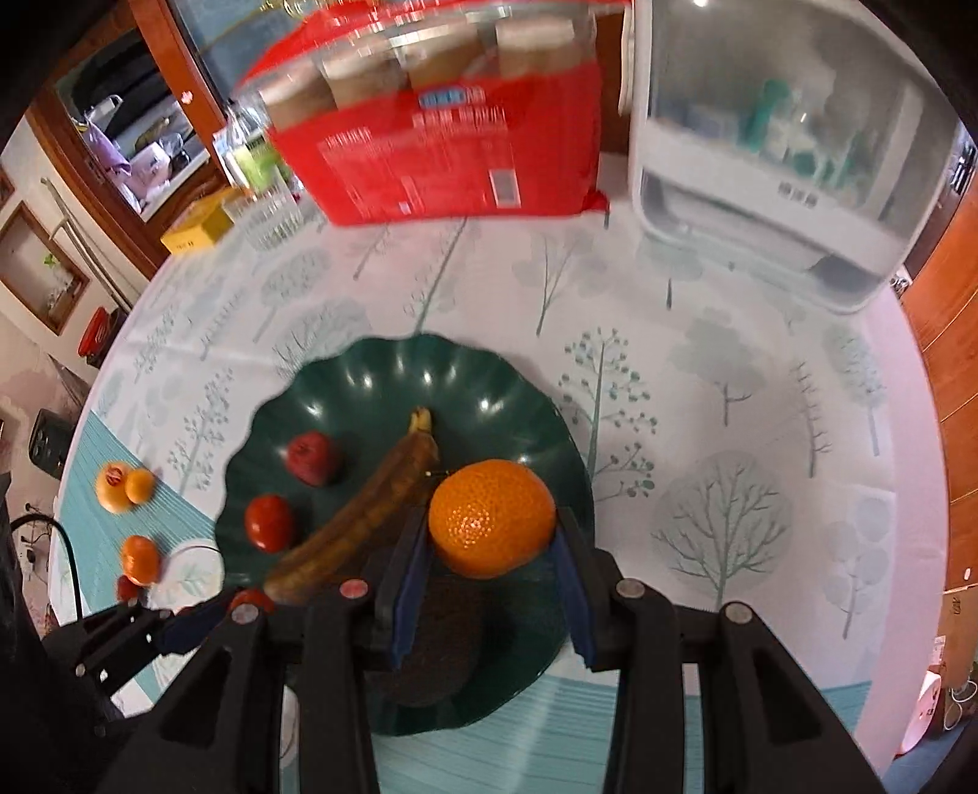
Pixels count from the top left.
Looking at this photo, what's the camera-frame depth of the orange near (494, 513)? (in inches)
3.9 inches.
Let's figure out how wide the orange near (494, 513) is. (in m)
0.037 meters.
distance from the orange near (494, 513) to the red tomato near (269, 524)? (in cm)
16.9 centimeters.
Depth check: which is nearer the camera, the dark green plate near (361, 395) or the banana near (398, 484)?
The banana.
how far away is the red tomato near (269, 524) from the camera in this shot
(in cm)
19.3 centimeters.
